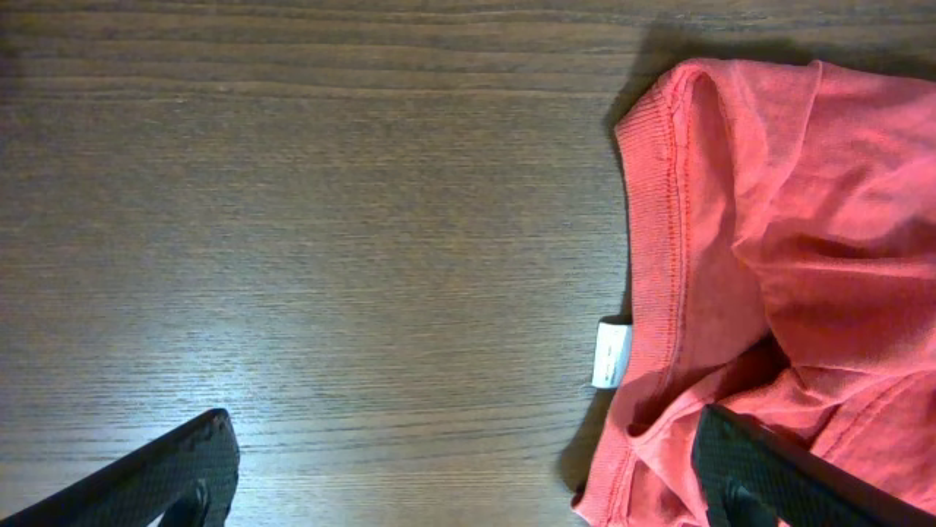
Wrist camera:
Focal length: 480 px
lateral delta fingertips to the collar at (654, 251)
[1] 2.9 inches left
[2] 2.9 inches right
2
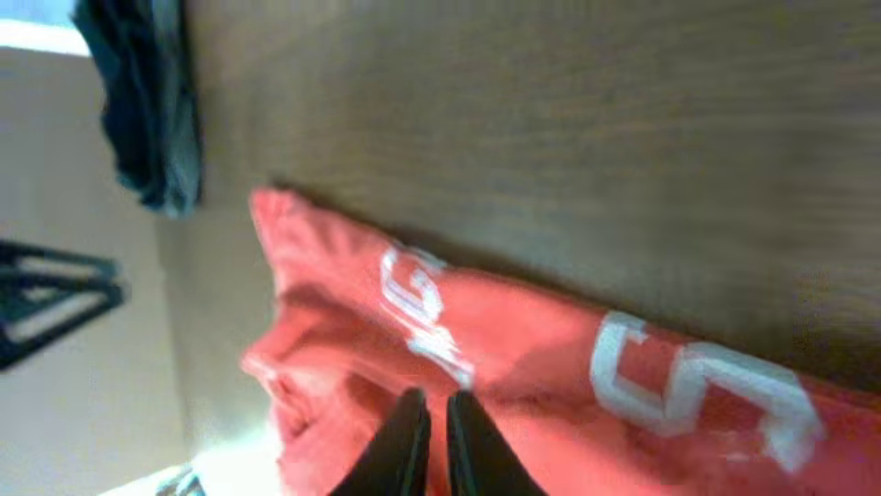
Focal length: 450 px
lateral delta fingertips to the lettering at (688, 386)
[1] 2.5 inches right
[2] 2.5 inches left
1
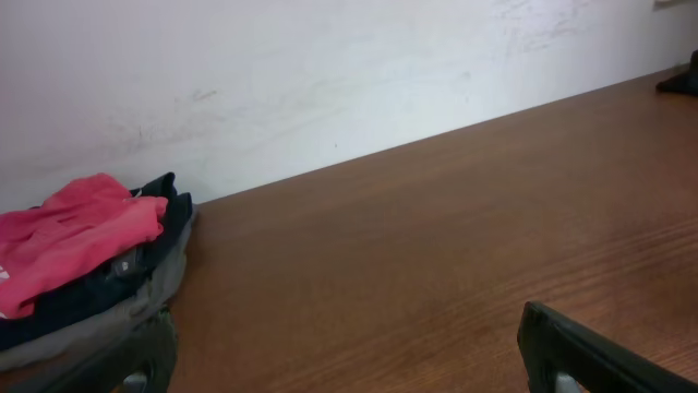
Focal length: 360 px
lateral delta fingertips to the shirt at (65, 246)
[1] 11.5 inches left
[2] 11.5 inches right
1
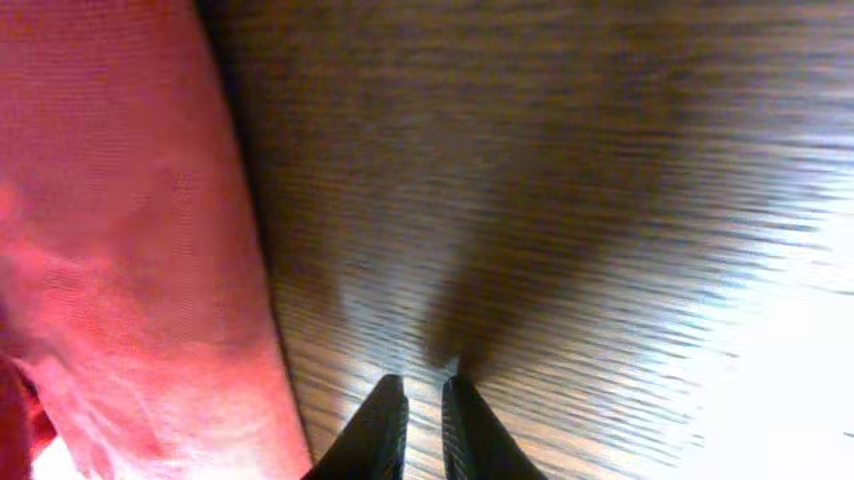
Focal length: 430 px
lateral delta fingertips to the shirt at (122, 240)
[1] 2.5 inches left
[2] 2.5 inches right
1
